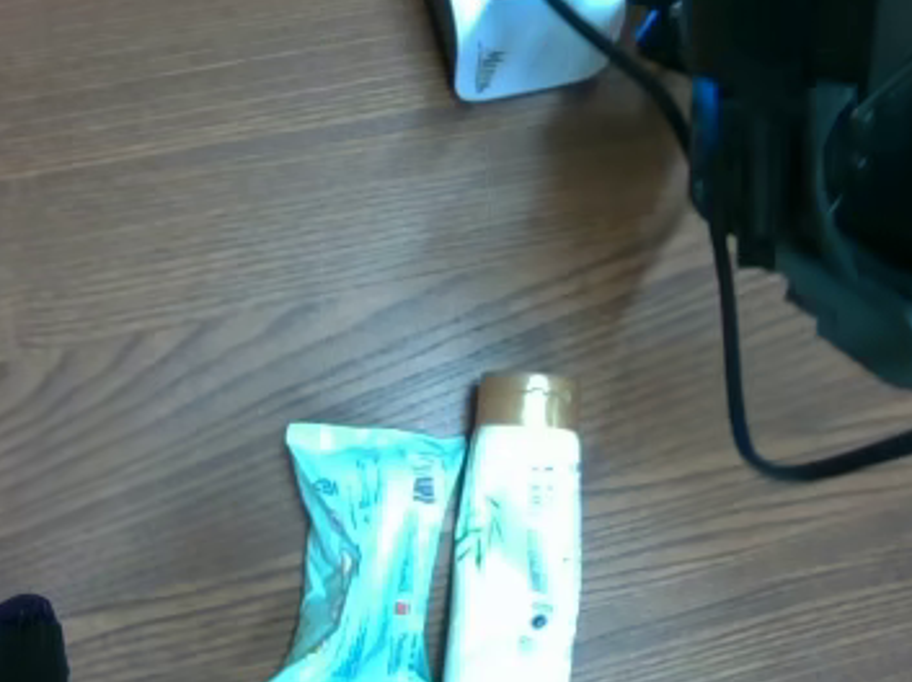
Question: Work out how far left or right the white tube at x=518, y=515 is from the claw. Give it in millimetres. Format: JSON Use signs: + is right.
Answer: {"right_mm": 13}

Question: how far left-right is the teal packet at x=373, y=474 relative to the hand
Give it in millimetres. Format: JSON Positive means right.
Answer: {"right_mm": -53}

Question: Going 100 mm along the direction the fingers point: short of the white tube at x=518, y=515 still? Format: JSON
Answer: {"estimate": true}

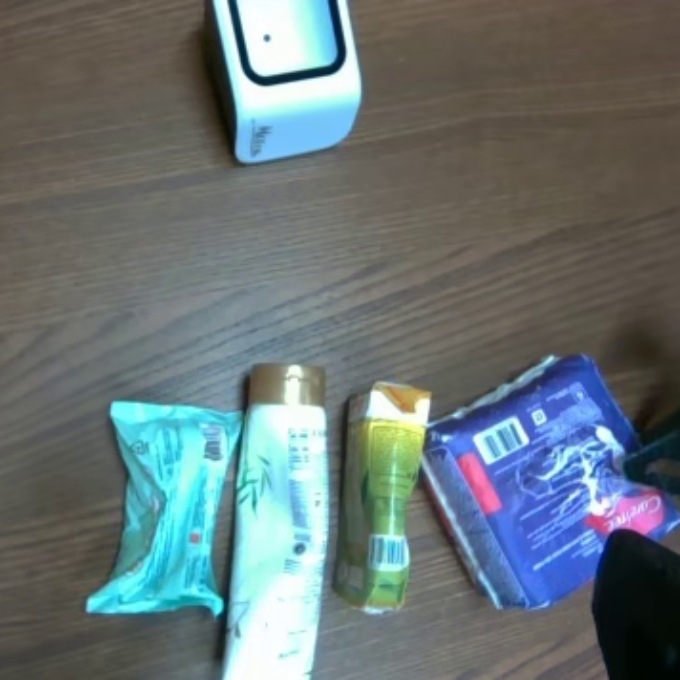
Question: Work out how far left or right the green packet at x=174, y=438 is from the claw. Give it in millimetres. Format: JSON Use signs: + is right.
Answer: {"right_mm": -53}

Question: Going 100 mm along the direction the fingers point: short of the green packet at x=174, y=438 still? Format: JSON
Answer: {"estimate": true}

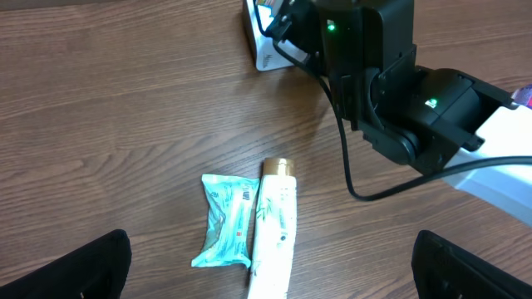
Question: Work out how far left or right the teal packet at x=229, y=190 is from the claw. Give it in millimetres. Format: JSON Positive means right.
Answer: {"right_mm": -53}

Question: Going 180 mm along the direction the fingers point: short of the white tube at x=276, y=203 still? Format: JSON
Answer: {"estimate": true}

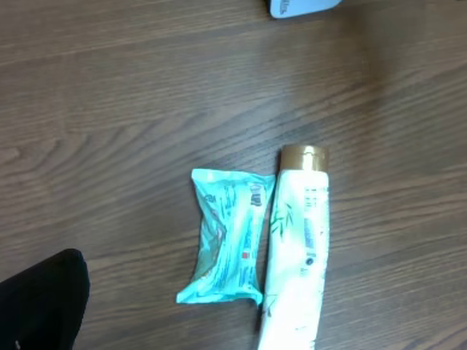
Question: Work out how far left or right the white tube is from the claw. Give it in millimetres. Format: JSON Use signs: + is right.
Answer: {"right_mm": 12}

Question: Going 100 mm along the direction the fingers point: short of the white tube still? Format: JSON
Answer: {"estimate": true}

